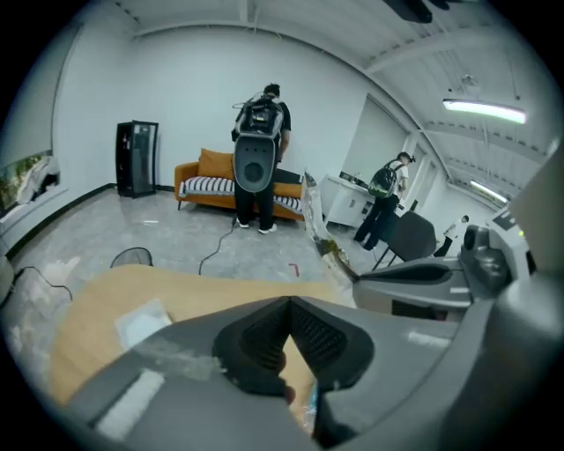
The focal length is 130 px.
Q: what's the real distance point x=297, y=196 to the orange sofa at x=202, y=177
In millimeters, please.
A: around 1214 millimeters
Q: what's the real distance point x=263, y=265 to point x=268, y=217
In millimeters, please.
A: around 547 millimeters
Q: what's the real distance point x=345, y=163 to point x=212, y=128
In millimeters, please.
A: around 2191 millimeters
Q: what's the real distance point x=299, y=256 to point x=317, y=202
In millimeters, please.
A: around 1166 millimeters
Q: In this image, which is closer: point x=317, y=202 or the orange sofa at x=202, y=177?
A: point x=317, y=202
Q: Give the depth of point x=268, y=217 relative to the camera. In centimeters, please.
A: around 139.3 centimeters
